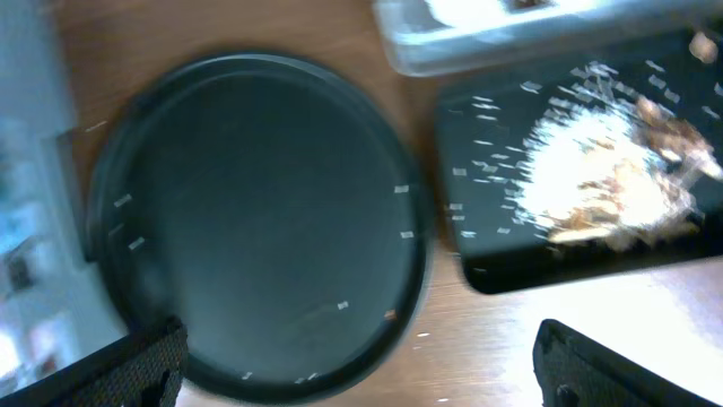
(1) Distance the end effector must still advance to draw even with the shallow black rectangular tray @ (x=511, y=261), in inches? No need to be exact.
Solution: ~9in
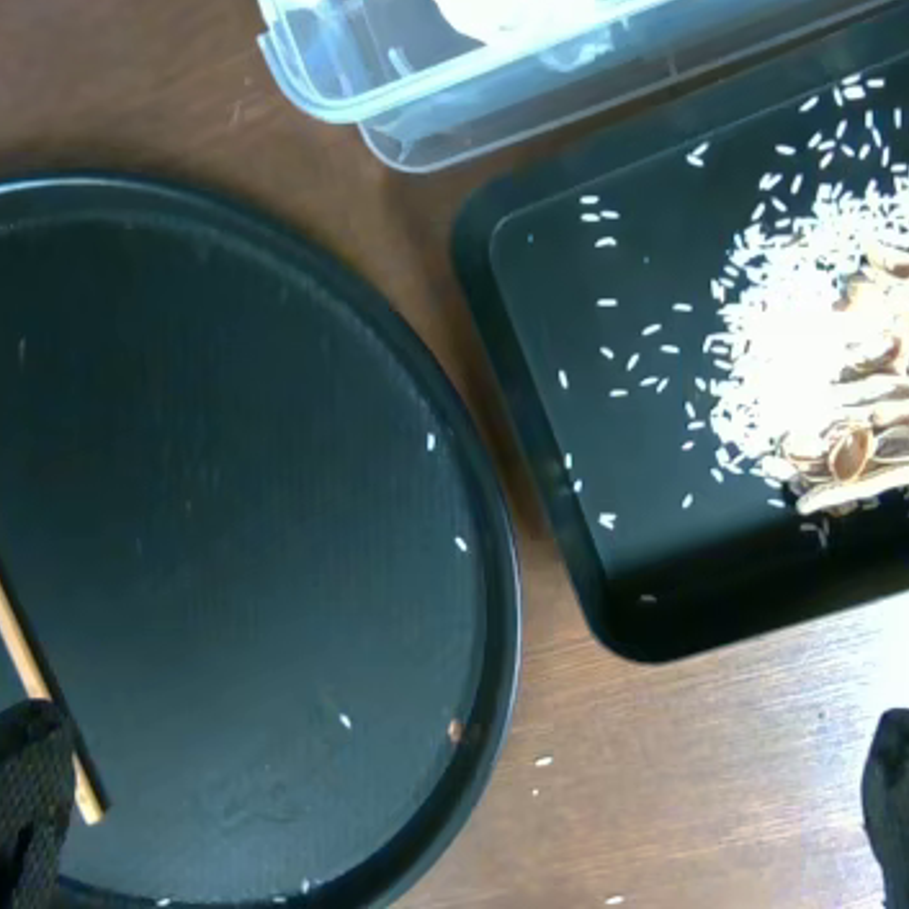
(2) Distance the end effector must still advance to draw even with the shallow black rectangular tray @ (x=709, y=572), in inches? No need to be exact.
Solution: ~8in
